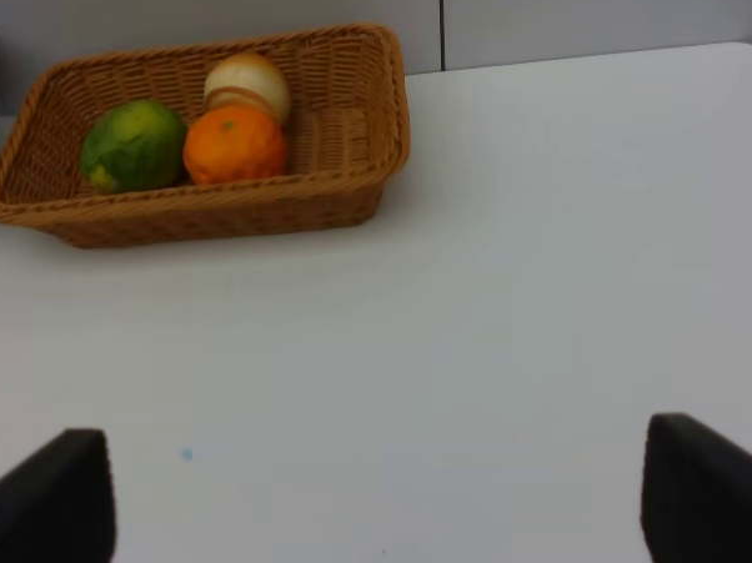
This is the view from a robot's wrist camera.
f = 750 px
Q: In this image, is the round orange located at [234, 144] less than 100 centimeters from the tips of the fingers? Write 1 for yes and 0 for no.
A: 1
